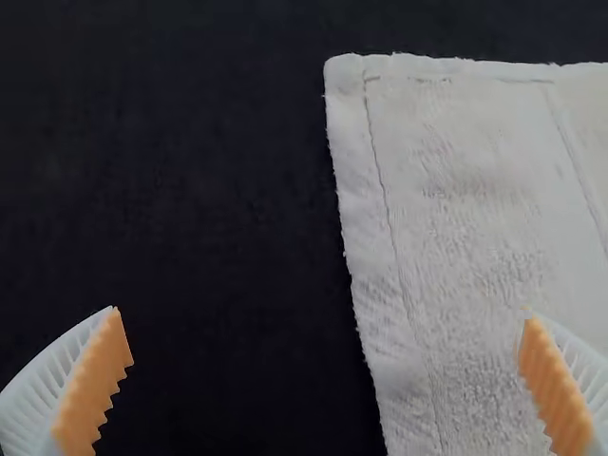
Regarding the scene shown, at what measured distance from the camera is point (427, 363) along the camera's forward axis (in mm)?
132

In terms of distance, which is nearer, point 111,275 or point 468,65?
point 111,275

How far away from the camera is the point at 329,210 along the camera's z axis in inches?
5.93

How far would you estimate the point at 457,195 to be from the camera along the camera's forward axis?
0.505 ft

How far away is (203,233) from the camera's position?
0.146 metres

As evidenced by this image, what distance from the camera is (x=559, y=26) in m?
0.194

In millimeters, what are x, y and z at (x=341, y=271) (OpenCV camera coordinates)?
(4, 9, 144)

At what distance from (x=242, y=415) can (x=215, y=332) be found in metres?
0.024

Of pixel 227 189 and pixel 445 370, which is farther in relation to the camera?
pixel 227 189

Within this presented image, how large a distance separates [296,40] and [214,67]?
32 mm

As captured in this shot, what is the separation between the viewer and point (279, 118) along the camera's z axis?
164 millimetres

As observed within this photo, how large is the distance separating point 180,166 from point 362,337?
75 mm

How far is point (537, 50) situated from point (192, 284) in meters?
0.158

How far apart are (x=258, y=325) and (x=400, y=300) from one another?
1.51 inches

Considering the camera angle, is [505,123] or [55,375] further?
[505,123]

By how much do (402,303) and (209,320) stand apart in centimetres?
5.2

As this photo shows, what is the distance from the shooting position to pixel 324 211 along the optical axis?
151 millimetres

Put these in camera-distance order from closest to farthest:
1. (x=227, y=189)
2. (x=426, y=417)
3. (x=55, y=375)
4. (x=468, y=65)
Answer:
(x=55, y=375), (x=426, y=417), (x=227, y=189), (x=468, y=65)

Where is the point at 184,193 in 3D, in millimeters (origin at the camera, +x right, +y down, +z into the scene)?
(-43, -13, 151)

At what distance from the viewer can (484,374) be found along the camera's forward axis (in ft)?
0.431

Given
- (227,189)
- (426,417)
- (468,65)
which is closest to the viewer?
(426,417)

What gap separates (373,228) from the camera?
148mm

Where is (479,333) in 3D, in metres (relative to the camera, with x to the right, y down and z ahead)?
(0.041, 0.026, 0.136)
